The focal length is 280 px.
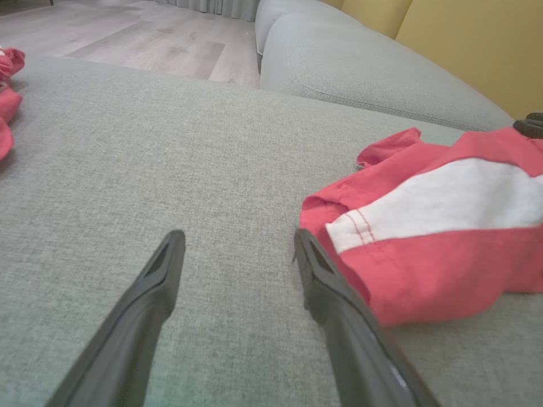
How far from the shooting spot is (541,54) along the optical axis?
71.5 centimetres

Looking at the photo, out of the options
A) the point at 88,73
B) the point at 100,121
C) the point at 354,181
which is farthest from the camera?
the point at 88,73

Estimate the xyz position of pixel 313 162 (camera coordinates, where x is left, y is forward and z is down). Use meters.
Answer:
(-0.031, 0.217, -0.031)

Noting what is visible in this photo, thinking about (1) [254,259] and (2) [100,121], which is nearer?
(1) [254,259]

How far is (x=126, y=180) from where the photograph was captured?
15.9 centimetres

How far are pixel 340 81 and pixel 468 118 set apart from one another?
267mm

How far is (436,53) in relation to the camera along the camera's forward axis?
110.8cm

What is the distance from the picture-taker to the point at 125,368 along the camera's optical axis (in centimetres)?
5.5

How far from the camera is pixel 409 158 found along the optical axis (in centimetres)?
16.5

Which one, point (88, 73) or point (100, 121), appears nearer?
point (100, 121)

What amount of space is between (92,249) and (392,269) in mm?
132

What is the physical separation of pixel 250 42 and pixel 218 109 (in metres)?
2.324

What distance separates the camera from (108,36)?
64.70 inches

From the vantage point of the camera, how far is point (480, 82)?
2.888 feet

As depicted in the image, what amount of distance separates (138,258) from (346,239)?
0.314 feet

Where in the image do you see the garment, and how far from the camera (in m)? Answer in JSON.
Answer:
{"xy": [441, 237], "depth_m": 0.126}

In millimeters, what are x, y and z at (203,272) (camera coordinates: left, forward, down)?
(32, 127, 33)

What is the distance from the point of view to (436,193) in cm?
13.9
